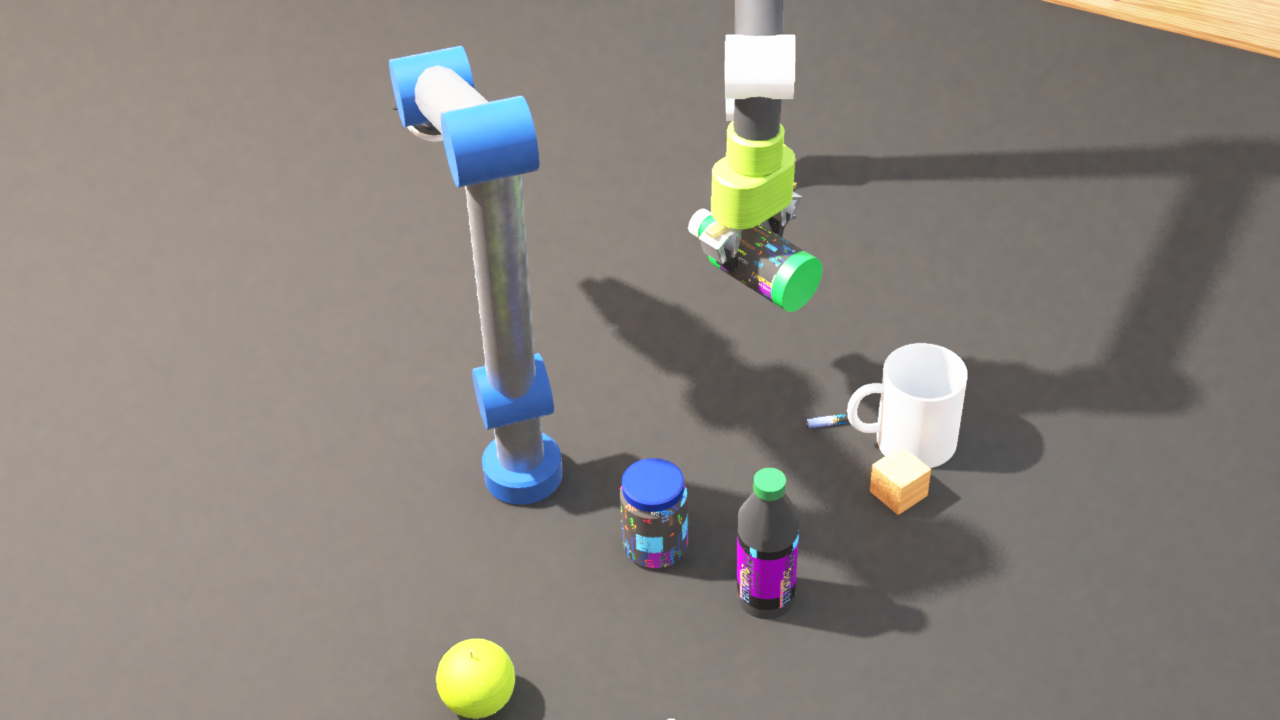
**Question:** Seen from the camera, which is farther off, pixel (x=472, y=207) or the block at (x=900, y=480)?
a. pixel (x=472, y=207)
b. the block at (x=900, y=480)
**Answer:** b.

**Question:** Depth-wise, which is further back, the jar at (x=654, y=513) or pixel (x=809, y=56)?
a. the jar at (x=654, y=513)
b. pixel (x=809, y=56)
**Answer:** b.

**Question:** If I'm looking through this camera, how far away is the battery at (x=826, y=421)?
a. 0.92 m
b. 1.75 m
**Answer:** b.

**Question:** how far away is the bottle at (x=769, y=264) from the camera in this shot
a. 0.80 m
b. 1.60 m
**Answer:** b.

